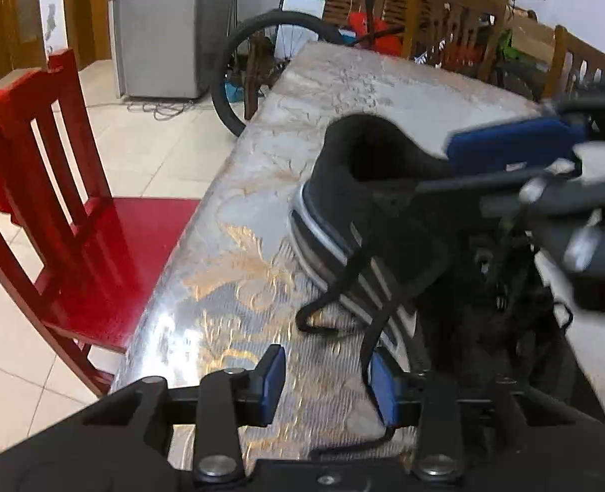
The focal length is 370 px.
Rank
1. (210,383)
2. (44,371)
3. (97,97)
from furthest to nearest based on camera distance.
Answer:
(97,97) → (44,371) → (210,383)

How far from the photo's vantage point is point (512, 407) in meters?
0.072

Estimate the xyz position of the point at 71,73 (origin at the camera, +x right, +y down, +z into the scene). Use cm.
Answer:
(-46.0, -34.4, 57.7)

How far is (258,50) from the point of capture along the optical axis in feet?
5.564

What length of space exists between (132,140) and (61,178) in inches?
48.23

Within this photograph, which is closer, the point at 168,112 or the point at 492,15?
the point at 492,15

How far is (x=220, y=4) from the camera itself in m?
1.709

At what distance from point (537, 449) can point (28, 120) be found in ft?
2.385

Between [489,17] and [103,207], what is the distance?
4.652 feet

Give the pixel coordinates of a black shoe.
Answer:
[369,203]

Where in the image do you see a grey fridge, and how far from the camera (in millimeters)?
(159, 14), 1612 millimeters

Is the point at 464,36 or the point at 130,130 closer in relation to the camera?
the point at 464,36

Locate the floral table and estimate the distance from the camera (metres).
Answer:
[238, 284], 0.263 metres

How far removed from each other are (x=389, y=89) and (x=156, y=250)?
52.5cm

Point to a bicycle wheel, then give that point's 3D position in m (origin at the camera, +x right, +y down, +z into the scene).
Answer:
[265, 64], at (-0.199, -0.918, 1.729)

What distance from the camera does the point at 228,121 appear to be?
5.433ft

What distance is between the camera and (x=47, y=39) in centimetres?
225.8

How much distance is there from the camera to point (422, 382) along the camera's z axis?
0.318 feet

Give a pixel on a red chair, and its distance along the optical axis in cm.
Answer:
(69, 235), 66.7 cm

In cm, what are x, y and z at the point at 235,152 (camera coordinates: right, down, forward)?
(-7.0, -9.8, 37.9)

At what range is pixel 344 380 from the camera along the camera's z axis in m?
0.219

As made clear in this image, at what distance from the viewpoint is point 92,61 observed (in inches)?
100.41
